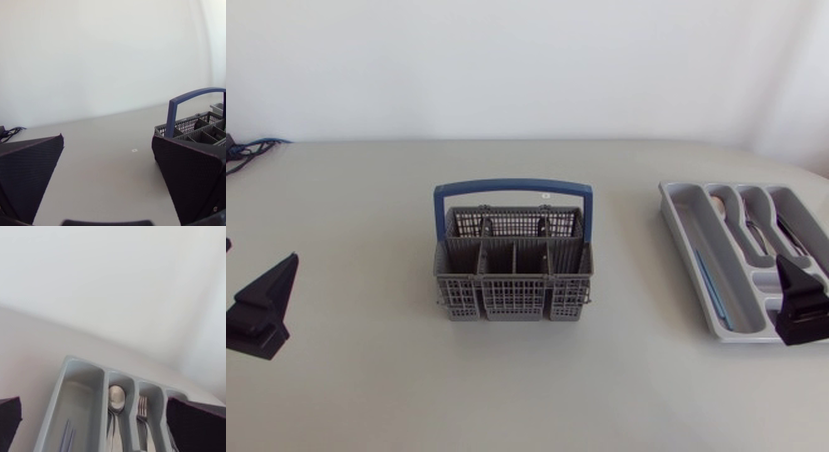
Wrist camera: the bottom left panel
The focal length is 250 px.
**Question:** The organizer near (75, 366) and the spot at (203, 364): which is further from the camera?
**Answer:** That's the spot at (203, 364).

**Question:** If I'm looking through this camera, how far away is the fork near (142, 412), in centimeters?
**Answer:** 47.8cm, roughly.

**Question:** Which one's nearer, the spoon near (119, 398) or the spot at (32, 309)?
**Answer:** The spoon near (119, 398).

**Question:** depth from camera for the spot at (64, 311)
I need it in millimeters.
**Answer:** Somewhere near 782mm.

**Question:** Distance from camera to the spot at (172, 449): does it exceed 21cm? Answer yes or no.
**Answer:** Yes

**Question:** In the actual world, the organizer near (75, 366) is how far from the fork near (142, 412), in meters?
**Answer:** Somewhere around 0.165m.

